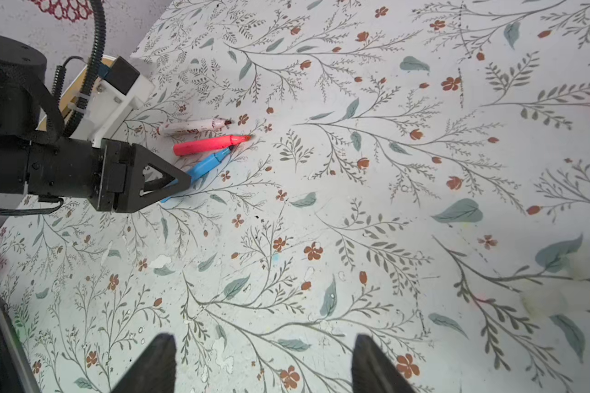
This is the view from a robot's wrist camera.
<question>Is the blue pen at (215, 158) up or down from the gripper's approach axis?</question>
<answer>down</answer>
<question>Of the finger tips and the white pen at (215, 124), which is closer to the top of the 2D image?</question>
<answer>the white pen at (215, 124)</answer>
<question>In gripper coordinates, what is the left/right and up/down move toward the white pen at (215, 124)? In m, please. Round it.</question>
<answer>left: 0.06, down: 0.04</answer>
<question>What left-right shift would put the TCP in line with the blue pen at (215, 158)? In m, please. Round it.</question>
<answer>left: 0.06</answer>
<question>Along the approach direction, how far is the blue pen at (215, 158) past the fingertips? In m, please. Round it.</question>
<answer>0.29</answer>
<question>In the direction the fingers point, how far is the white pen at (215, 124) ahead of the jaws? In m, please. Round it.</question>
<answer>0.33</answer>
